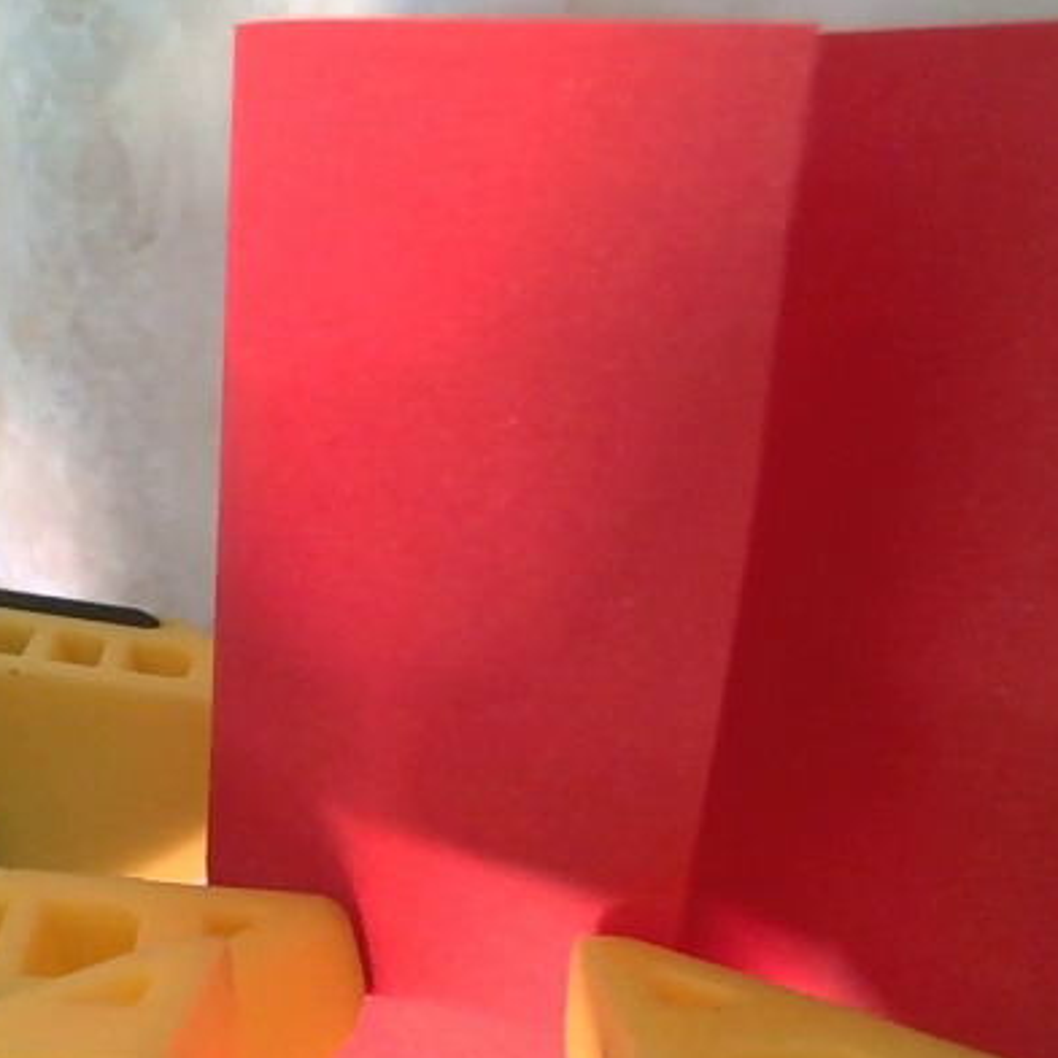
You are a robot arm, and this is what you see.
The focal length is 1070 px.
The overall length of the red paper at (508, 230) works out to 3.2 inches.
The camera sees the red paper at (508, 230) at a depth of 3.2 inches.
